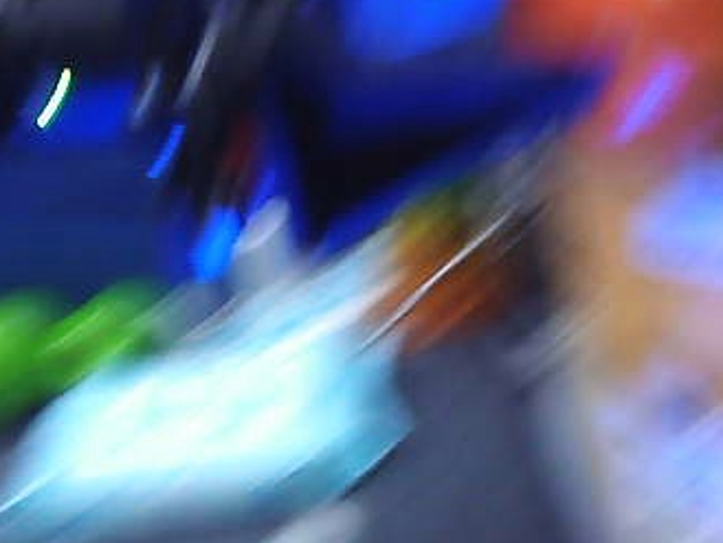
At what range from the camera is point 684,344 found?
0.297 meters

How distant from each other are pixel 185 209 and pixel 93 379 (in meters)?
0.523

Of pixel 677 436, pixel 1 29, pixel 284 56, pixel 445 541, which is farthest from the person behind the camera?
pixel 445 541

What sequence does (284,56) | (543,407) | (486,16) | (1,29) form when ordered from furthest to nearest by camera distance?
(543,407) → (486,16) → (1,29) → (284,56)

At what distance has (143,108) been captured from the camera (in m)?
0.251

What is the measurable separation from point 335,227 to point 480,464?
15.34 inches

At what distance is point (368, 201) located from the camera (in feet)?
0.797

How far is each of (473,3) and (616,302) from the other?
0.342ft

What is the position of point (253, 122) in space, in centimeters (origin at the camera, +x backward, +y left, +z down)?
(-22.0, 2.4, -3.3)

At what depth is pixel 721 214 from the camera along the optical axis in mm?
263

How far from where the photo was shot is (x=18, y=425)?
72.4 cm

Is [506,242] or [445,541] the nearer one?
[445,541]

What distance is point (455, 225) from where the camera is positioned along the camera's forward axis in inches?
28.25

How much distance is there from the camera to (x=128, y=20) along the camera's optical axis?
0.245m

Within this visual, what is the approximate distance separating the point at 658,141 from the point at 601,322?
8.0 centimetres

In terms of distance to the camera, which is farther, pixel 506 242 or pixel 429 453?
pixel 506 242

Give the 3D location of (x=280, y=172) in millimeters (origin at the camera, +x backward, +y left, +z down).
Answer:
(-234, 19, -23)

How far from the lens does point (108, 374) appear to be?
723 millimetres

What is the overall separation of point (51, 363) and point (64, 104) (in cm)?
50.3

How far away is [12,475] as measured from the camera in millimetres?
626

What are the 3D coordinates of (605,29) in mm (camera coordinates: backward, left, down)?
(-252, -62, -62)

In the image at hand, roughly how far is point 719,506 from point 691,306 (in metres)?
0.073

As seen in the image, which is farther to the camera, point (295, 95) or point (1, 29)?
point (1, 29)
